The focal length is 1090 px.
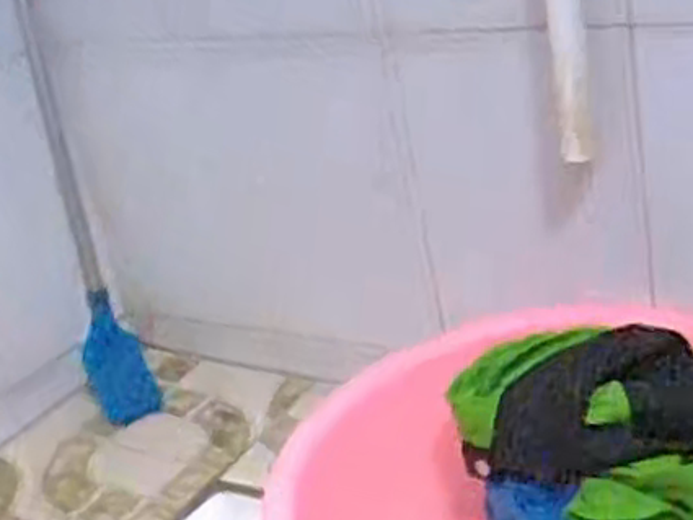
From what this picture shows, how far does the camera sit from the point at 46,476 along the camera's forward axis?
1.06m

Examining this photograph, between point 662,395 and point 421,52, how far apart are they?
32.4cm

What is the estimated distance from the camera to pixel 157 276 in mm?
1163

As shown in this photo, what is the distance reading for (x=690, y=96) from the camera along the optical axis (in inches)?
32.32

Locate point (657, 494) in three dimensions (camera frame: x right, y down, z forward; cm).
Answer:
(19.8, 14.9, 67.8)

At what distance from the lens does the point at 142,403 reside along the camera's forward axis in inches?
44.33

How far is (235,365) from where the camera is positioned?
1.20m

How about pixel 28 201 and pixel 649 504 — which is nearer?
pixel 649 504

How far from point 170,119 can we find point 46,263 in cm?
23.8

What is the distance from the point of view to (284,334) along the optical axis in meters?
1.15

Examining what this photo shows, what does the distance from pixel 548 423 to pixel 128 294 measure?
23.25 inches

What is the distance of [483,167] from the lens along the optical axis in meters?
0.97

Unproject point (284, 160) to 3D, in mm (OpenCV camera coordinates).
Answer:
(-57, -92, 1015)

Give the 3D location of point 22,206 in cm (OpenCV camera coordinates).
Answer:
(-32.5, -5.4, 112.4)

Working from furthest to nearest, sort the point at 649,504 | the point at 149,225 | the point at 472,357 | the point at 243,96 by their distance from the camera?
the point at 149,225 > the point at 243,96 > the point at 472,357 > the point at 649,504

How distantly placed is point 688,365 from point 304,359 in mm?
485

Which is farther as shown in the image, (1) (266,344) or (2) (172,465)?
(1) (266,344)

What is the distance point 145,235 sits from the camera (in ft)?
3.71

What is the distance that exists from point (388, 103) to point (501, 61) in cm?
11.6

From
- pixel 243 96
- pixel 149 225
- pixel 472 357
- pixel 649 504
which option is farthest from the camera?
pixel 149 225

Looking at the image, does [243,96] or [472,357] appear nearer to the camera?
[472,357]

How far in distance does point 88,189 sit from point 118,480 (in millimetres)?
290

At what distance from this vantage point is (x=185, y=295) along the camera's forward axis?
1.17 metres
